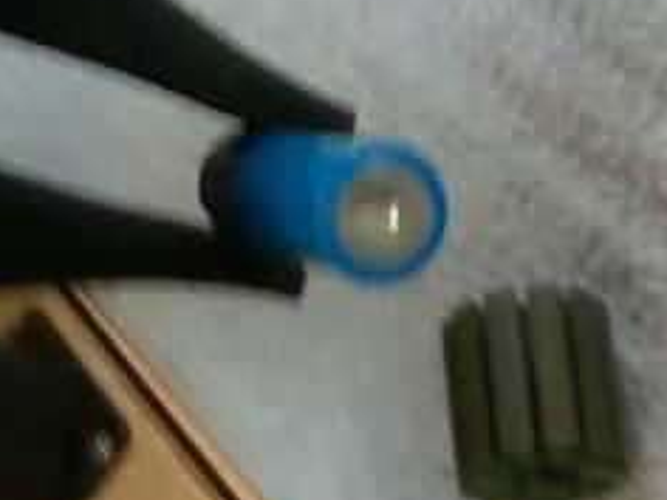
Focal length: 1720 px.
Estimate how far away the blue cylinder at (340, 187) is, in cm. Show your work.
Real span ~ 1.7 cm
Edge pixels: (332, 263), (346, 140)
Apparent span = sqrt((346 - 332)**2 + (263 - 140)**2) = 124 px
Depth = focal length * real span / apparent span = 1720 * 1.7 / 124 = 23.6 cm
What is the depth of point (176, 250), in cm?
26.9
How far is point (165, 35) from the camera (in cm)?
25.7
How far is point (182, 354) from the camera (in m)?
0.520
